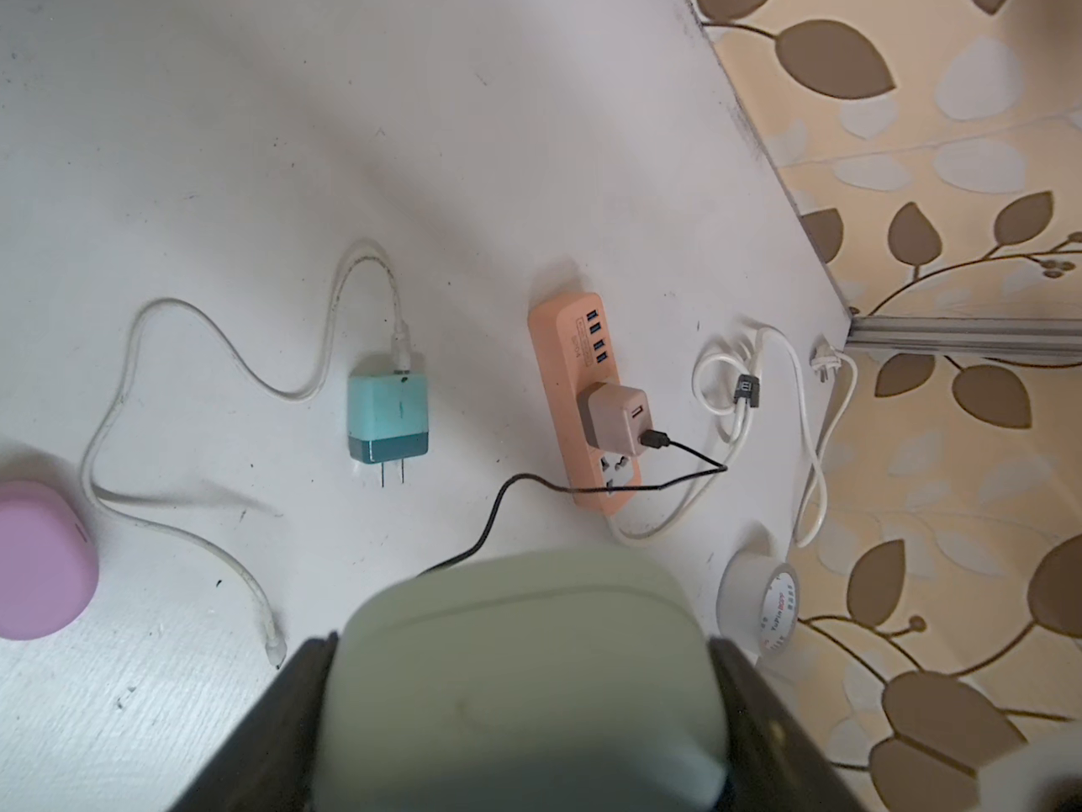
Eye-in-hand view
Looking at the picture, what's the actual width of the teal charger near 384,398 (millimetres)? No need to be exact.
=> Approx. 44 millimeters
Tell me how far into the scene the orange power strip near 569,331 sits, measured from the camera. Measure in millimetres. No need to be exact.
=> Approx. 392 millimeters
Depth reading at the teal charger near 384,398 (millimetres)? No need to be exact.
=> Approx. 308 millimeters
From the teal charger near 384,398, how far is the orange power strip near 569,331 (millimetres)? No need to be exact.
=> Approx. 142 millimeters
